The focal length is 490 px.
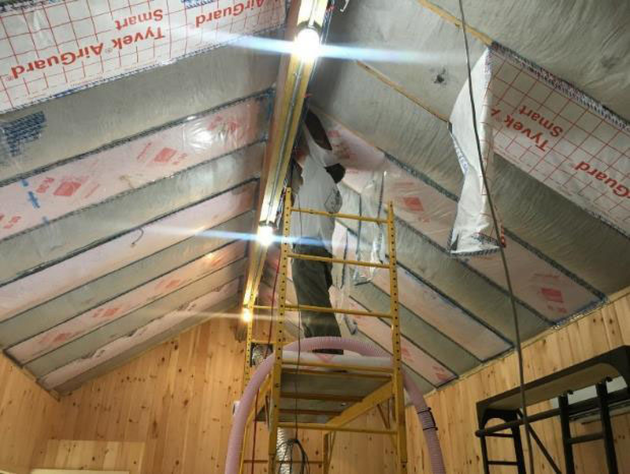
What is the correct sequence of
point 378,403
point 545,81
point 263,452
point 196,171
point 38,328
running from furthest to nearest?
point 263,452, point 38,328, point 196,171, point 378,403, point 545,81

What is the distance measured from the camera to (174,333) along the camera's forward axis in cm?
627

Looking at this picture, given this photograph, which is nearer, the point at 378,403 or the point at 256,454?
the point at 378,403

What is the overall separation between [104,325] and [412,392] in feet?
11.2

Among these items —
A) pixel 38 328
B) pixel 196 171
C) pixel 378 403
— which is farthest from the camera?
pixel 38 328

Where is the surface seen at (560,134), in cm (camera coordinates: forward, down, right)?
(210, -44, 105)

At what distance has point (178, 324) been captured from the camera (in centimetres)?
605

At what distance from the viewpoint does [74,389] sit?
5.83m

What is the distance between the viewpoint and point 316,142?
2.90 metres

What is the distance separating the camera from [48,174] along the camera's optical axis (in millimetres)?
2500

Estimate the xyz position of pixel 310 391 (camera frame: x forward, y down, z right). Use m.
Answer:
(2.59, 0.81, -0.02)

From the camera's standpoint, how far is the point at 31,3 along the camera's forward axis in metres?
1.67

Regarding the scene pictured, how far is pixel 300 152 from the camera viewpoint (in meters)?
3.24

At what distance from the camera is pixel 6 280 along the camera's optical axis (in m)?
3.06

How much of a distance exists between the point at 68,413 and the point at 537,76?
5.95 m

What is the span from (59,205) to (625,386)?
3.17 m

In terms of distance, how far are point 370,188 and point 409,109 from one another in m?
0.78

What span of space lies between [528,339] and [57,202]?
316cm

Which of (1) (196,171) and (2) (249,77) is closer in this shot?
(2) (249,77)

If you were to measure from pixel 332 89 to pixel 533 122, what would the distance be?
3.57ft

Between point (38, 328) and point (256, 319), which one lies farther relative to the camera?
point (256, 319)

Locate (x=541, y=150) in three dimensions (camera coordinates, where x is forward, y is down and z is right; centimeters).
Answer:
(220, -39, 102)

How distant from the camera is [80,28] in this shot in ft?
6.06
